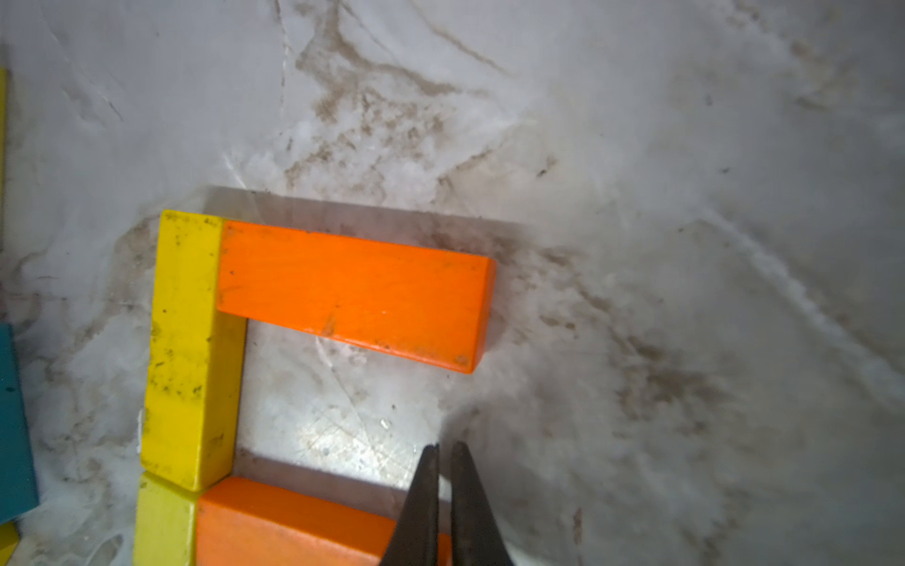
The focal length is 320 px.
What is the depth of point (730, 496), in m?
0.078
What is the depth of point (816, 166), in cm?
7.2
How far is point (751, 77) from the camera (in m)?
0.076
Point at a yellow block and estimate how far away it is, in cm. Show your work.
Position in the image: (196, 337)
Edge pixels: (184, 487), (207, 216)
Size in pixels = √((207 − 184)² + (487 − 216)²) = 272 px
True size ≈ 8.8 cm
Distance = focal length × true size / size in pixels = 320 × 8.8 / 272 = 10.4 cm
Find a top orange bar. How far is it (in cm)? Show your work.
Position in the image: (397, 299)
Edge pixels: (345, 341), (361, 239)
Size in pixels = √((361 − 345)² + (341 − 239)²) = 103 px
True size ≈ 2.8 cm
Distance = focal length × true size / size in pixels = 320 × 2.8 / 103 = 8.7 cm
